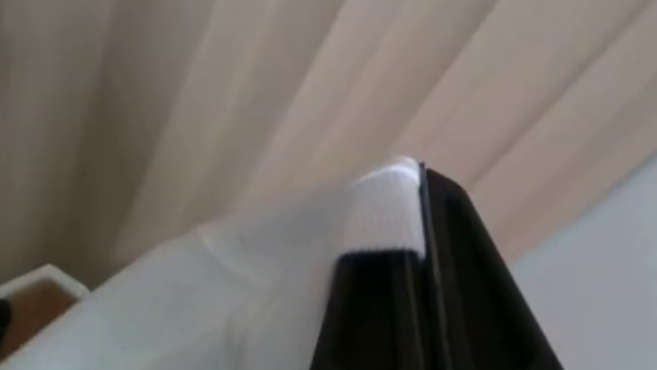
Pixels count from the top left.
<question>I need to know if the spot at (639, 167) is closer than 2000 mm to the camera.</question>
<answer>yes</answer>
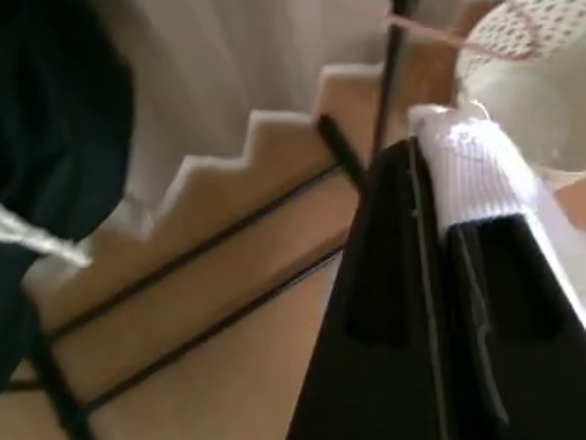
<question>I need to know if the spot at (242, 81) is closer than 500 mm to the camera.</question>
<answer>no</answer>
